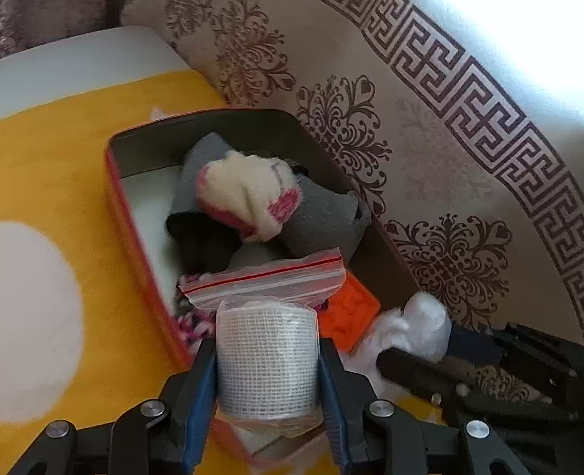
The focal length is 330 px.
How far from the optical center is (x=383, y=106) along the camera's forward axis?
0.705ft

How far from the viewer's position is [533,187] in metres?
0.182

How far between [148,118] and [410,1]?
0.267m

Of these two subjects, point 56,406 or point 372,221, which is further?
point 372,221

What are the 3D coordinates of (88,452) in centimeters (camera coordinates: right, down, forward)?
(-5.1, 5.3, 5.6)

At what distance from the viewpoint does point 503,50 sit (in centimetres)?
13.7

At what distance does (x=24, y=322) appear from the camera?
0.527 feet

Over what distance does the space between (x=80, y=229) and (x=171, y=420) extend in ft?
0.668

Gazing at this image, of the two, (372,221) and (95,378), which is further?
(372,221)

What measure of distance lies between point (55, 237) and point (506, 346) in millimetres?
318

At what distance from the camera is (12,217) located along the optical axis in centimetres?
19.0

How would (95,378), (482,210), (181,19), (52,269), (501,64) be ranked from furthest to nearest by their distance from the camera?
1. (181,19)
2. (482,210)
3. (52,269)
4. (95,378)
5. (501,64)

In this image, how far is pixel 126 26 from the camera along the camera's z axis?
39.1 centimetres

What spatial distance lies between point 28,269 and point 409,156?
292 millimetres

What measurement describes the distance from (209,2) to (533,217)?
1.305ft

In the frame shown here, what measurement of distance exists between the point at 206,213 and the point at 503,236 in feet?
0.727

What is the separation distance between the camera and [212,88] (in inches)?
14.25

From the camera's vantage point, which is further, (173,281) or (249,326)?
(173,281)

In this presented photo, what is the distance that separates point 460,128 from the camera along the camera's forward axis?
18.0 cm

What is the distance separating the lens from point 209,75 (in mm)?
363

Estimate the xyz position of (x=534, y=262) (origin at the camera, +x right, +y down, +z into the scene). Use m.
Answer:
(0.191, 0.015, 0.202)

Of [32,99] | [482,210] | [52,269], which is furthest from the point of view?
[32,99]

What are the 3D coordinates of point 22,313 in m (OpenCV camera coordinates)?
(-0.186, 0.049, 0.162)
